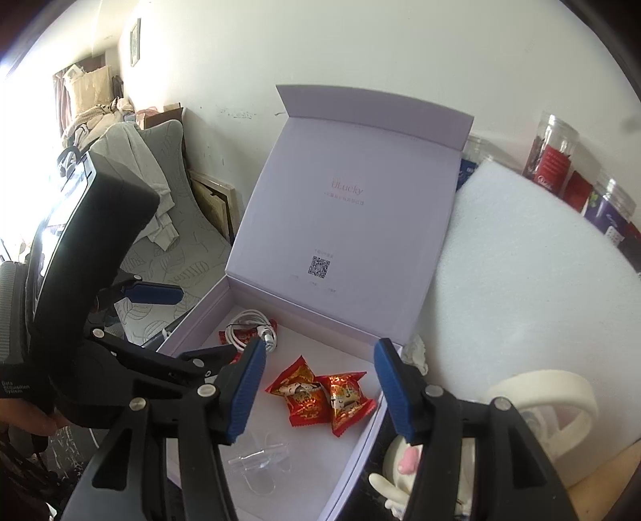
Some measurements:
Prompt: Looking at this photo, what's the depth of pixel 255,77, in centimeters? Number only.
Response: 44.7

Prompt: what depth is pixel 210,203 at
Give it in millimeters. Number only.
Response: 874

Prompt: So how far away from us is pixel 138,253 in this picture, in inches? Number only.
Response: 26.3

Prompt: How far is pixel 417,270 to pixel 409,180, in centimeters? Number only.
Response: 9.5

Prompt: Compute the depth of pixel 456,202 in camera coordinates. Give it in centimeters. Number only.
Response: 22.0

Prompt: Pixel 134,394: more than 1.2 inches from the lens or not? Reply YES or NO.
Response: YES

